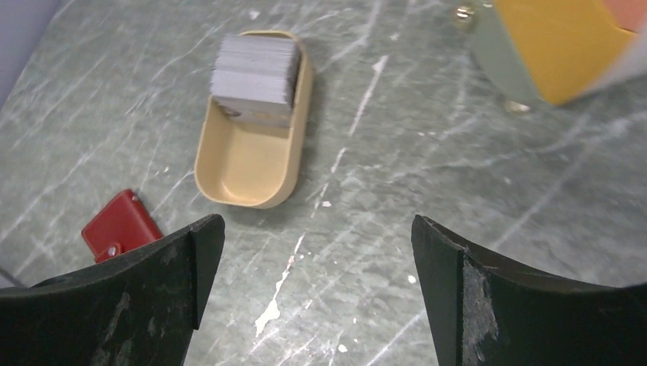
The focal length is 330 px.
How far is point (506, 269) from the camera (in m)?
0.080
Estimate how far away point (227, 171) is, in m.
0.376
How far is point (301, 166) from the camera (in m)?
0.364
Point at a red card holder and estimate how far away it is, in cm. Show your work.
Pixel: (122, 229)
Edges: (87, 243), (146, 211)
Apparent size = sqrt((146 - 87)^2 + (243 - 211)^2) = 67 px
Actual size ≈ 8.3 cm
Distance = focal length * actual size / apparent size = 330 * 8.3 / 67 = 40.9 cm
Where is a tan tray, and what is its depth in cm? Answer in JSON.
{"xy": [248, 158], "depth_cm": 37.6}
